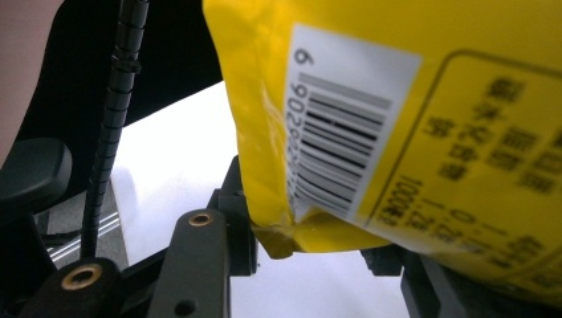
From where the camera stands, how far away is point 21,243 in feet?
0.83

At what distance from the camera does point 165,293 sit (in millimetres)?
52

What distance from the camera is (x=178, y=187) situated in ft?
0.92

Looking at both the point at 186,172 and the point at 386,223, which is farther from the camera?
the point at 186,172

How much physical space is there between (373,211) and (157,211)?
24.3cm

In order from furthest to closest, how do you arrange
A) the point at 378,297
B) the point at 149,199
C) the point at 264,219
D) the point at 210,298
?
1. the point at 149,199
2. the point at 378,297
3. the point at 264,219
4. the point at 210,298

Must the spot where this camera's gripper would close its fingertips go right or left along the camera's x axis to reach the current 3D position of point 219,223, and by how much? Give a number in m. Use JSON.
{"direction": "left", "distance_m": 0.024}

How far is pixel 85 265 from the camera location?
60 mm

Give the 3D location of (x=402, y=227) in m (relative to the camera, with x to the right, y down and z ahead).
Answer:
(0.027, 0.015, 0.064)

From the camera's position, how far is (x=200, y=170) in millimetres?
289

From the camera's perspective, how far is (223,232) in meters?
0.07

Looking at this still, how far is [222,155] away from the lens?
0.974 ft

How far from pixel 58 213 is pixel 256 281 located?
4.581 feet

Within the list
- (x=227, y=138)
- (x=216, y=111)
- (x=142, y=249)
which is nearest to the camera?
(x=142, y=249)

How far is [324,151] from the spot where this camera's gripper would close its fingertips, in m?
0.05

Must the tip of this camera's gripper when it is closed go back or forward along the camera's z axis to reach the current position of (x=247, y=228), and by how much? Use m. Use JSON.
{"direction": "back", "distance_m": 0.032}

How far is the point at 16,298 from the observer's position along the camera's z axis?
27.2cm

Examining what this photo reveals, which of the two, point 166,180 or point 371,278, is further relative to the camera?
point 166,180

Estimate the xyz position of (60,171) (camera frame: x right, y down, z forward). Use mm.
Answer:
(-178, 10, 231)

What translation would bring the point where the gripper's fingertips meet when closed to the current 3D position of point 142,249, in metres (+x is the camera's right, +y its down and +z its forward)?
(-0.123, 0.069, 0.126)

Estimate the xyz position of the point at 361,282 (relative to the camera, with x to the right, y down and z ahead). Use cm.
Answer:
(5.2, 8.0, 18.5)

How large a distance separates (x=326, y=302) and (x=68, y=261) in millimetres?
1218

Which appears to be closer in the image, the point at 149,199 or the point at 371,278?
the point at 371,278

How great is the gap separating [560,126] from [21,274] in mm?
374

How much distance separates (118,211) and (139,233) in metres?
0.04

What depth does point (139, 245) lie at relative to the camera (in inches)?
9.51
